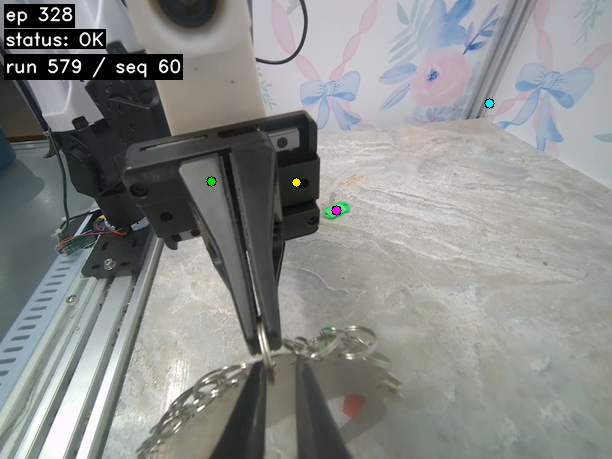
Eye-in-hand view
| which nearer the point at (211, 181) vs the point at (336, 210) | point at (211, 181) |
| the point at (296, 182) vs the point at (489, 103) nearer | point at (296, 182) |
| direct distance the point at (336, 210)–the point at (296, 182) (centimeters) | 24.9 |
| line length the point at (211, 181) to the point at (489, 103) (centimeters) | 81.2 |
